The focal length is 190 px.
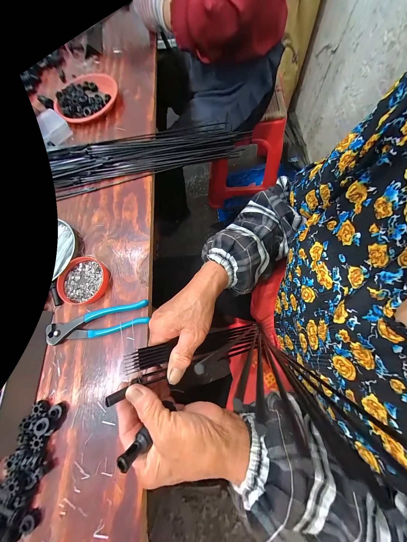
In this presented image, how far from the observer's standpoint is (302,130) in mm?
1340

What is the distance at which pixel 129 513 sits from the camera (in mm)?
231

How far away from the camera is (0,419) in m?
0.252

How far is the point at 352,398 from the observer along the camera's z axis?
6.39 inches

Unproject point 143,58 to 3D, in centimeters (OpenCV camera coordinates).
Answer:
(-15.9, -56.3, 49.1)

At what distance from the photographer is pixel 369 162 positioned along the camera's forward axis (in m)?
0.161

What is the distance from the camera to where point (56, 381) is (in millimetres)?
282

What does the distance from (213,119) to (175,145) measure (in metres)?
0.353

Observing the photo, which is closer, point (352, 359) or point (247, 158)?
point (352, 359)

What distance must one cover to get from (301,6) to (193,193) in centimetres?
92.6

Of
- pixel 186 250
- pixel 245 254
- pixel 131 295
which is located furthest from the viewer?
pixel 186 250

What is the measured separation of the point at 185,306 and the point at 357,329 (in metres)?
0.163

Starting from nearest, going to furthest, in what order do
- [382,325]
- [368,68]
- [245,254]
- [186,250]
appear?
1. [382,325]
2. [245,254]
3. [368,68]
4. [186,250]

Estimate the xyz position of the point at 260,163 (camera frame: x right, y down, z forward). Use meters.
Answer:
(0.421, -0.794, 1.367)

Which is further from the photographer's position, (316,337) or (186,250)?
(186,250)

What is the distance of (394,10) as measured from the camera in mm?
611

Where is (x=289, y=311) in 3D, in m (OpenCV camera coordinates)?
(0.119, 0.056, 0.256)

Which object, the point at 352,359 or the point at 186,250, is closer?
the point at 352,359

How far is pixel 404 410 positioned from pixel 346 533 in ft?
0.434

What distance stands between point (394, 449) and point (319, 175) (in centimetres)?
25.6

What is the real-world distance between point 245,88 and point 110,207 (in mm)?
519

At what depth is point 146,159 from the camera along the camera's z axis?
0.382m

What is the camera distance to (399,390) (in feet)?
0.432
